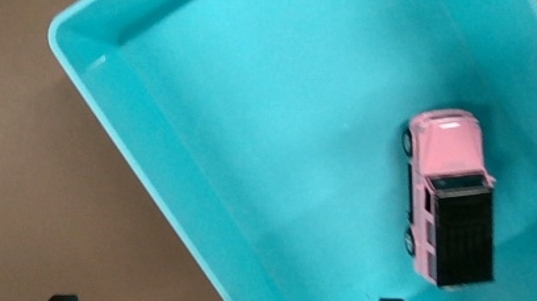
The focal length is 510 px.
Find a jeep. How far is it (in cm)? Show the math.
Location: (448, 195)
Opposite edges: (448, 109), (452, 287)
Size in the image = √((452 − 448)² + (287 − 109)²) = 178 px
True size ≈ 12.1 cm
Distance = focal length × true size / size in the image = 510 × 12.1 / 178 = 34.7 cm
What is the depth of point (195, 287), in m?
0.435
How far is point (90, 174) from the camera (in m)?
0.403
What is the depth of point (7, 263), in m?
0.416
